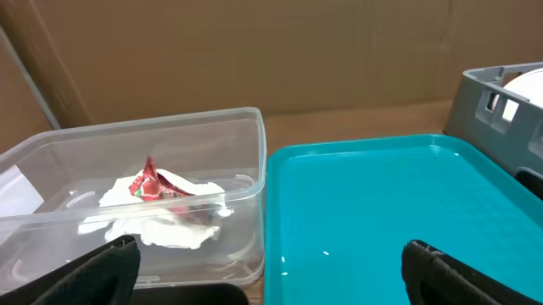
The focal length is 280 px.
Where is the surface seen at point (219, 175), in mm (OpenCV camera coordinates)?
(-81, 34, 418)

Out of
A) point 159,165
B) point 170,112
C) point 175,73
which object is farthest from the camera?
point 170,112

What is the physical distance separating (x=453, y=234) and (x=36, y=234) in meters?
0.414

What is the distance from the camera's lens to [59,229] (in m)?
0.253

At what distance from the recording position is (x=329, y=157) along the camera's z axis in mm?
437

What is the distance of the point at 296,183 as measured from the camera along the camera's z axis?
1.267ft

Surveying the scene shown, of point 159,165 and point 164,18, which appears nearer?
point 159,165

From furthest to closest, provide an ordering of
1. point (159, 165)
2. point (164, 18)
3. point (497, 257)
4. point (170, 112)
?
1. point (170, 112)
2. point (164, 18)
3. point (159, 165)
4. point (497, 257)

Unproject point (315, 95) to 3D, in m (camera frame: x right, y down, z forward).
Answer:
(0.091, -0.125, 0.593)

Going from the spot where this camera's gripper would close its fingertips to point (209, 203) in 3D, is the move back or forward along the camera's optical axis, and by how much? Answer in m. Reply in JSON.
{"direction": "forward", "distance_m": 0.127}

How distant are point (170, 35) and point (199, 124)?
0.869ft

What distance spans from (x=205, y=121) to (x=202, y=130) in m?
0.016

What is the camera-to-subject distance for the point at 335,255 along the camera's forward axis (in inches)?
11.03

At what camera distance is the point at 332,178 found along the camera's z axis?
1.278 ft

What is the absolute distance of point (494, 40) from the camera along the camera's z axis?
0.532m

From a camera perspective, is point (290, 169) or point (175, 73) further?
point (175, 73)

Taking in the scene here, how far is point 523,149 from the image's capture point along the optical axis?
12.98 inches

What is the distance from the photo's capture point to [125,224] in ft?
0.834

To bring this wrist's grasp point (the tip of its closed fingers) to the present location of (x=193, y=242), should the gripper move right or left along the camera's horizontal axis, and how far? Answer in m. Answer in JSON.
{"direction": "left", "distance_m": 0.075}

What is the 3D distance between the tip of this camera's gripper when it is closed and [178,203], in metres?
0.148

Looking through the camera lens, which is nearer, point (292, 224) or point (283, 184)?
point (292, 224)

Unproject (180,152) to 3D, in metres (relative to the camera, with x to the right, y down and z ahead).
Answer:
(-0.139, -0.001, 0.412)

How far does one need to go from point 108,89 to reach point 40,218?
1.475 ft

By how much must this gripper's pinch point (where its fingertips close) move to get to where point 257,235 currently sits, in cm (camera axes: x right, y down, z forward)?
(-1.4, 4.9, 18.1)

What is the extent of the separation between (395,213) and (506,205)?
0.126 m

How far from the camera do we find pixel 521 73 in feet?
1.417

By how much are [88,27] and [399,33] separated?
601mm
